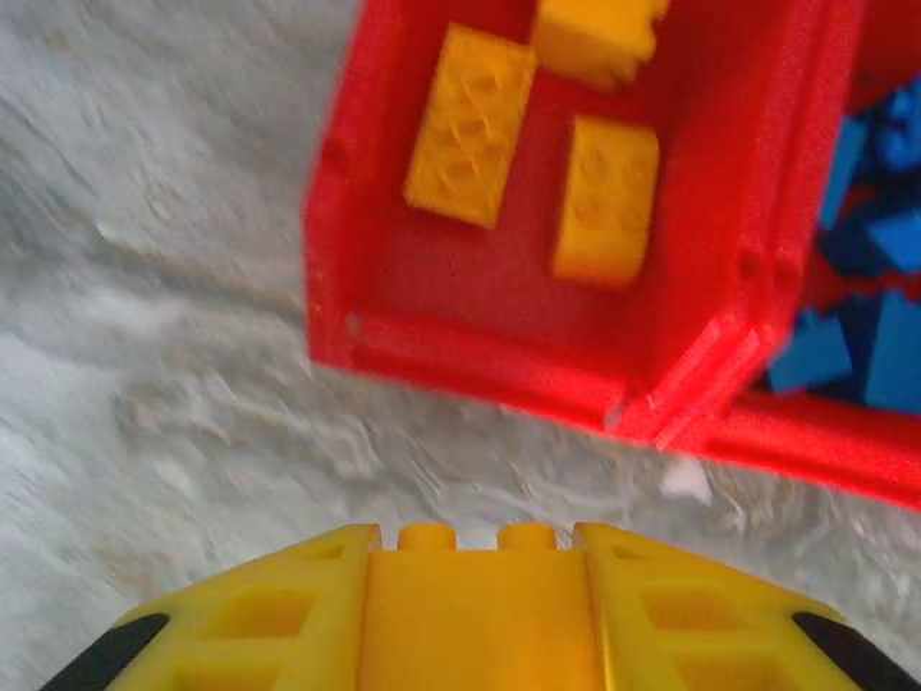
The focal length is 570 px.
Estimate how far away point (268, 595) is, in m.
0.067
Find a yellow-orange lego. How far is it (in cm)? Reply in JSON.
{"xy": [593, 42], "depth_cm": 19.8}
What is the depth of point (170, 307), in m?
0.214
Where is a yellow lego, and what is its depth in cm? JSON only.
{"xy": [478, 100], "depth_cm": 19.9}
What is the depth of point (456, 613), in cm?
6.9
